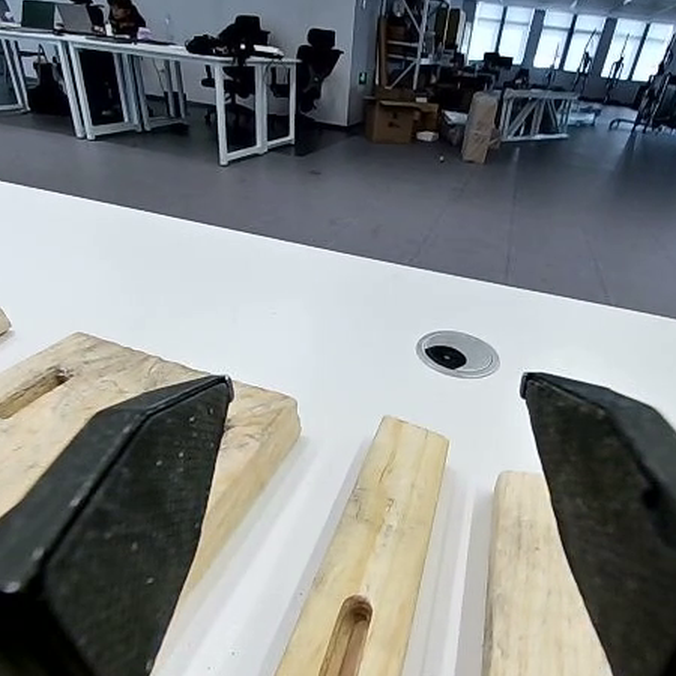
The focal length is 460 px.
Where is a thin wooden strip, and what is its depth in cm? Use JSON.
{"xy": [349, 639], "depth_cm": 15.0}
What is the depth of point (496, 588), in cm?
16.7
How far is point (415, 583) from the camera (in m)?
0.161
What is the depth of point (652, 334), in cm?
37.2
